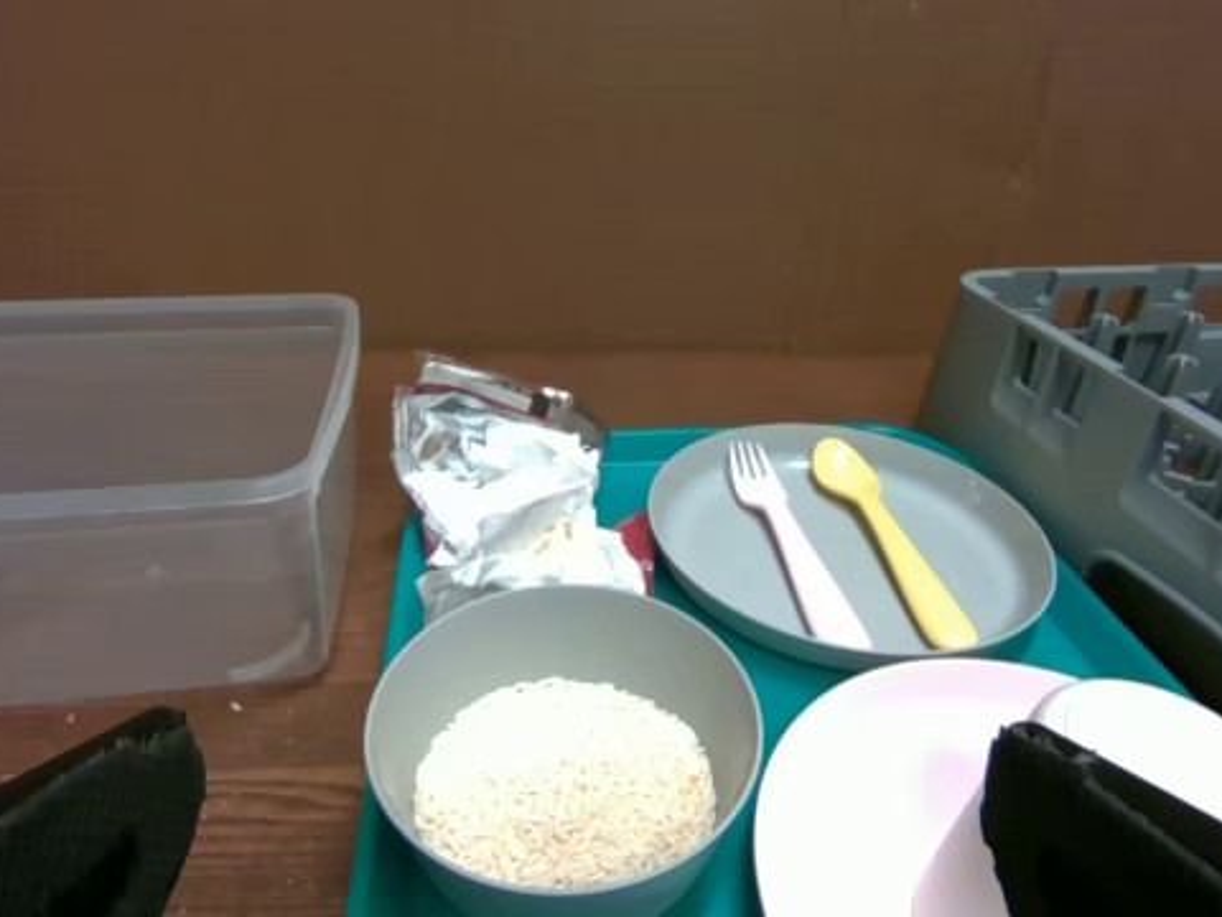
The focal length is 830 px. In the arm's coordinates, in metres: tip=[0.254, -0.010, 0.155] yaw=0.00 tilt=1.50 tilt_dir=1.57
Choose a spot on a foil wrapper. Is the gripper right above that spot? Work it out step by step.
Foil wrapper: at (500, 444)
Going straight down, the gripper lands: below the picture
Error right in the picture ≈ -0.043 m
Error up in the picture ≈ 0.274 m
Picture right, in the arm's axes = (cos(yaw), sin(yaw)) = (cos(0.00), sin(0.00)) = (1.000, 0.000)
Picture up, in the arm's axes = (-sin(yaw), cos(yaw)) = (0.000, 1.000)
Move = error right × picture right + error up × picture up = -0.043 × (1.000, 0.000) + 0.274 × (0.000, 1.000) = (-0.043, 0.274) m
Target = tip + move = (0.254, -0.010) + (-0.043, 0.274) = (0.211, 0.264) m
Distance to move = √((-0.043)² + 0.274²) = 0.277 m
Lined up (within 0.02 m)? 0.277 ≥ 0.02, so no
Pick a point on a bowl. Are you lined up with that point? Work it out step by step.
Bowl: at (574, 632)
Going straight down, the gripper lands: below the picture
Error right in the picture ≈ -0.004 m
Error up in the picture ≈ 0.166 m
Picture right, in the arm's axes = (cos(yaw), sin(yaw)) = (cos(0.00), sin(0.00)) = (1.000, 0.000)
Picture up, in the arm's axes = (-sin(yaw), cos(yaw)) = (0.000, 1.000)
Move = error right × picture right + error up × picture up = -0.004 × (1.000, 0.000) + 0.166 × (0.000, 1.000) = (-0.004, 0.166) m
Target = tip + move = (0.254, -0.010) + (-0.004, 0.166) = (0.250, 0.156) m
Distance to move = √((-0.004)² + 0.166²) = 0.166 m
Lined up (within 0.02 m)? 0.166 ≥ 0.02, so no
